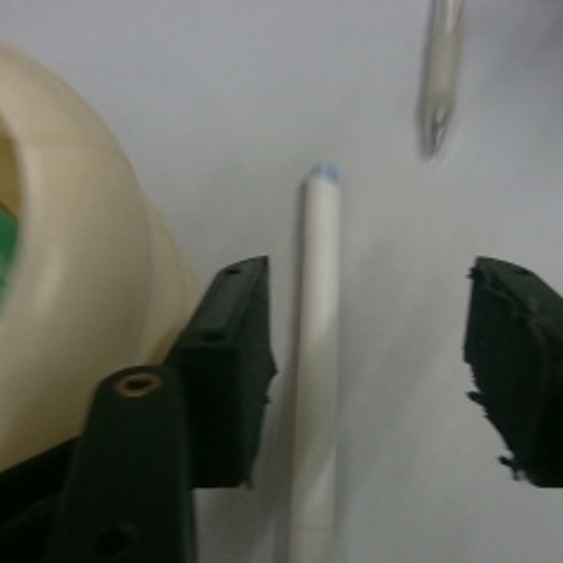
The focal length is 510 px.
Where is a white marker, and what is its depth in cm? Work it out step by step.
Pixel: (315, 449)
Endpoints: (299, 363), (337, 364)
Apparent size = sqrt((337 - 299)^2 + (364 - 363)^2) = 38 px
Real size: about 1.2 cm
Distance = focal length * real size / apparent size = 510 * 1.2 / 38 = 16.1 cm
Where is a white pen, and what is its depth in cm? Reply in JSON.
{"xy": [435, 111], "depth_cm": 19.6}
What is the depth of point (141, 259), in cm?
9.4
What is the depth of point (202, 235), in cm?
18.2
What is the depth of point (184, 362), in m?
0.07
